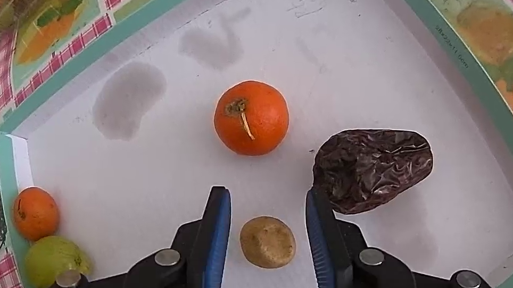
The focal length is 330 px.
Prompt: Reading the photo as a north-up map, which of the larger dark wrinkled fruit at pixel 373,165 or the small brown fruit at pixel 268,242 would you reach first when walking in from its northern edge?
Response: the larger dark wrinkled fruit

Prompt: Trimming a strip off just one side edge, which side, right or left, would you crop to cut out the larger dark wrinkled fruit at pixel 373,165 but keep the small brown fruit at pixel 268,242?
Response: right

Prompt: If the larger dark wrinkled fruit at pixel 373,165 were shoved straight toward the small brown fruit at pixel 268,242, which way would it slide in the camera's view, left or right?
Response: left

